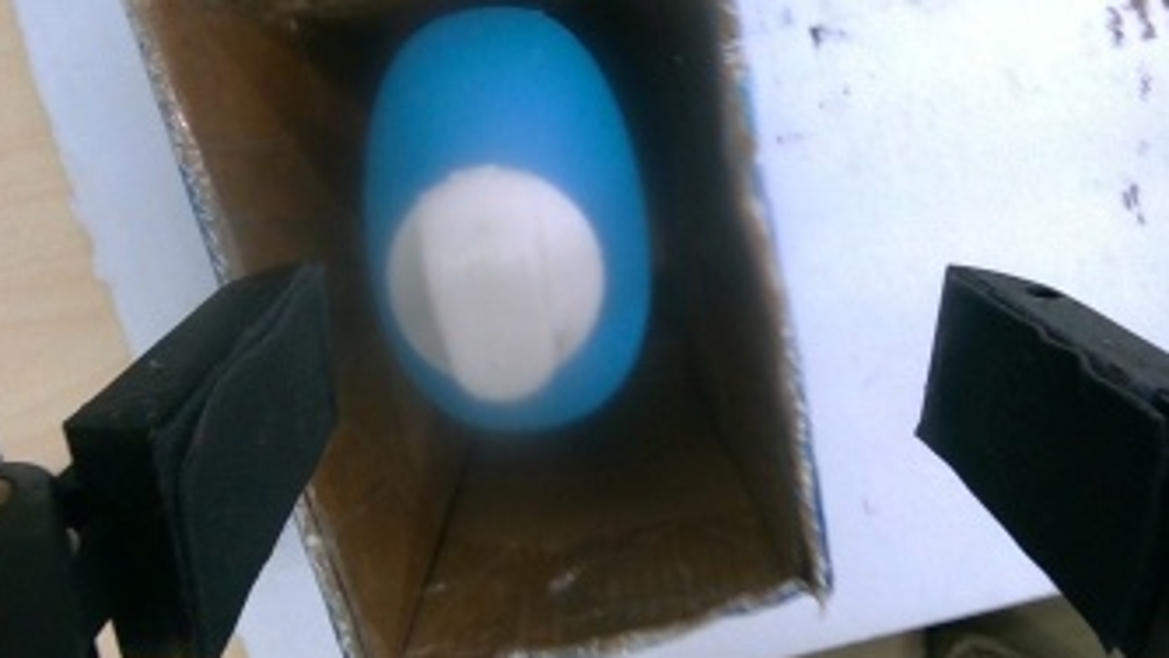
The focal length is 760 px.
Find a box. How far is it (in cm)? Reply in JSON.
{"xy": [509, 547], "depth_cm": 20.1}
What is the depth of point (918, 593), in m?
0.328
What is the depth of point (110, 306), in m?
0.330
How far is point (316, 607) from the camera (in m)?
0.332
